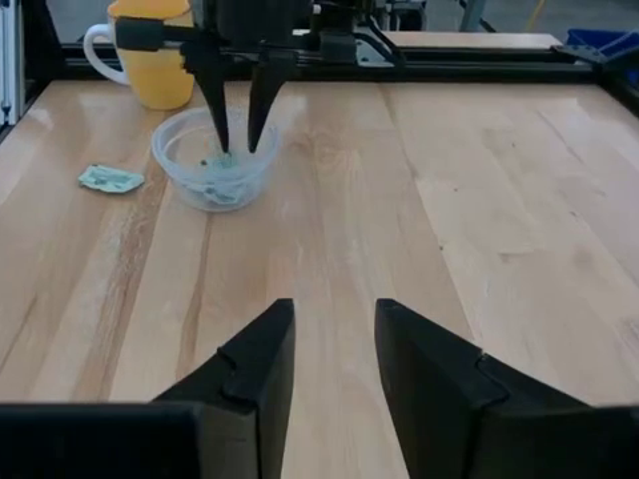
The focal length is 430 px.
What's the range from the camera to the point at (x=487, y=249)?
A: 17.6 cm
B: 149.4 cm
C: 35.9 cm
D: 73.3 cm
C
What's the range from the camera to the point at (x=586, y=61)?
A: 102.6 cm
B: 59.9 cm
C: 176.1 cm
B
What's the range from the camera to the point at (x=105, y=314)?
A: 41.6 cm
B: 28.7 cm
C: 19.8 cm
B
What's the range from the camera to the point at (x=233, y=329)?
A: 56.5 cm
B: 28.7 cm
B
